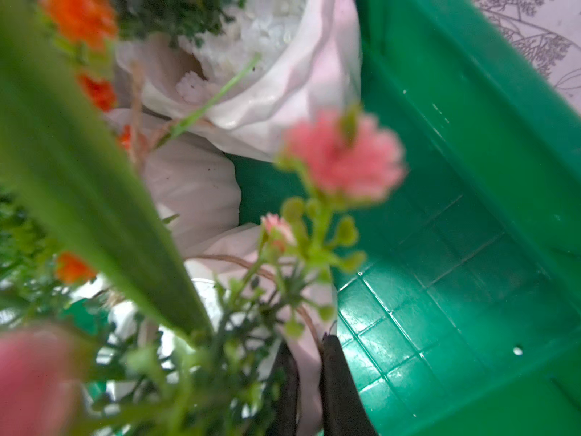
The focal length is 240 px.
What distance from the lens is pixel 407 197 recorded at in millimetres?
140

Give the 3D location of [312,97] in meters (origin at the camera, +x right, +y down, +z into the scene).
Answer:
(0.009, -0.042, 0.090)

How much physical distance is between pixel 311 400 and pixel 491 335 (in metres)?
0.121

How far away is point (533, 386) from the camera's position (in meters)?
0.116

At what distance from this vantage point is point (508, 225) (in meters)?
0.124

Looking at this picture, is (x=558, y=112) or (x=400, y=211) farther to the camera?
(x=400, y=211)

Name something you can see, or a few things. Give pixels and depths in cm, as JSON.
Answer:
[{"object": "white pot", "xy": [309, 381], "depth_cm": 7.7}]

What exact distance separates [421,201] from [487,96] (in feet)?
0.219

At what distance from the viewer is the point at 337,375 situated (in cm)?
7.2

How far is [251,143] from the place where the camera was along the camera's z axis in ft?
0.346

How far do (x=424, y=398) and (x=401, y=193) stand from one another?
118mm

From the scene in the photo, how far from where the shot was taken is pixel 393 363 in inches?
5.91

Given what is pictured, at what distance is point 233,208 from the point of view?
0.545ft

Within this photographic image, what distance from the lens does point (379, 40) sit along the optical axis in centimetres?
12.0

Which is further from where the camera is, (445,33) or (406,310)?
(406,310)

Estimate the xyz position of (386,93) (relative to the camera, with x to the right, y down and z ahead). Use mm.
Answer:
(57, -68, 139)

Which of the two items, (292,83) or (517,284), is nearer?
(292,83)

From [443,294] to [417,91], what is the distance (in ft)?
0.351
